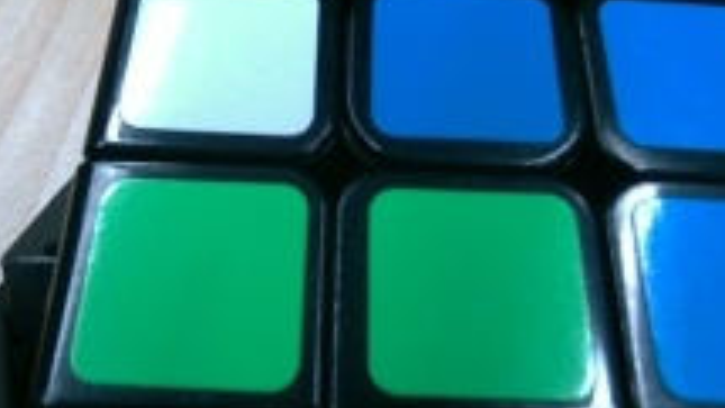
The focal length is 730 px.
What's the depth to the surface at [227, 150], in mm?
57 mm
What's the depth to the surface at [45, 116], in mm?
119 mm
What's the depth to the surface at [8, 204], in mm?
111 mm
